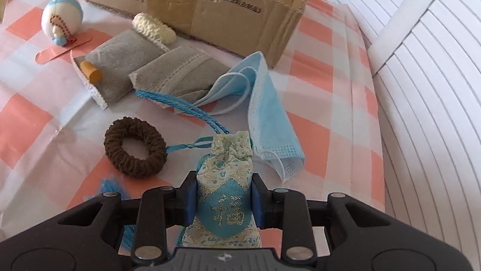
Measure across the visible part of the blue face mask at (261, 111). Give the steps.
Physical span ≈ 8.4 cm
Endpoints: (223, 74), (302, 150)
Apparent span = √((302 - 223)² + (150 - 74)²) = 110 px
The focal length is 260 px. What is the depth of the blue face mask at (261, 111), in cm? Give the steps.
Depth = focal length · physical span / apparent span = 260 · 8.4 / 110 = 19.9 cm
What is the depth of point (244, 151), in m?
0.147
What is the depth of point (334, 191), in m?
0.195
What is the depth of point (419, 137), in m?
0.285
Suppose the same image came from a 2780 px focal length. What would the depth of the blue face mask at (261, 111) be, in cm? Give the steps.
Depth = focal length · physical span / apparent span = 2780 · 8.4 / 110 = 212.3 cm
